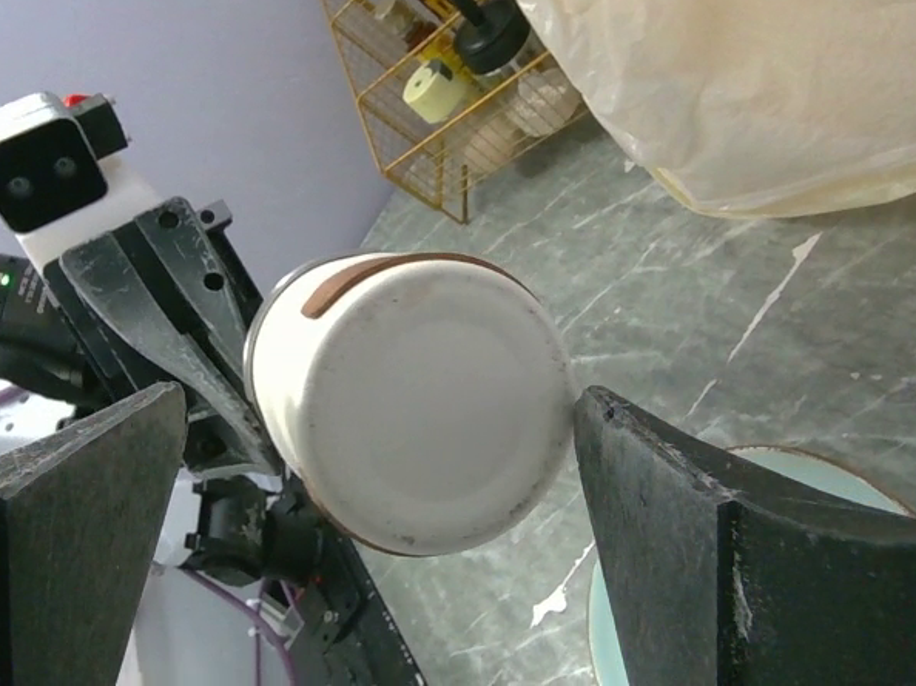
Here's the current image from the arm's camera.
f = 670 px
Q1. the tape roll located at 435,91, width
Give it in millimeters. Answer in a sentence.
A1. The tape roll located at 435,91 is roughly 50 mm across.

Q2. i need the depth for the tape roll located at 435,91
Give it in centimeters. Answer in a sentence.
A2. The tape roll located at 435,91 is at a depth of 58.3 cm.

